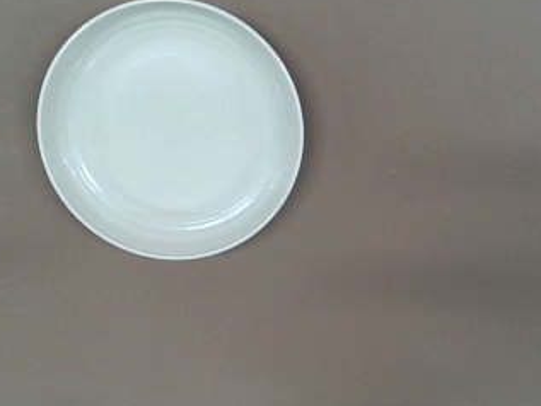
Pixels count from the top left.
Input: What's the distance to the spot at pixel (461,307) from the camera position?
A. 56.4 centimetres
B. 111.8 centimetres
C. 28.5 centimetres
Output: A.
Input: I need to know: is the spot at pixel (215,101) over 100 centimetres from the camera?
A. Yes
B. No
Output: B.
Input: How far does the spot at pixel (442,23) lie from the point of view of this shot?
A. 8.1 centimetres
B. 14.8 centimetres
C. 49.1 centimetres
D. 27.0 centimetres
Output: C.
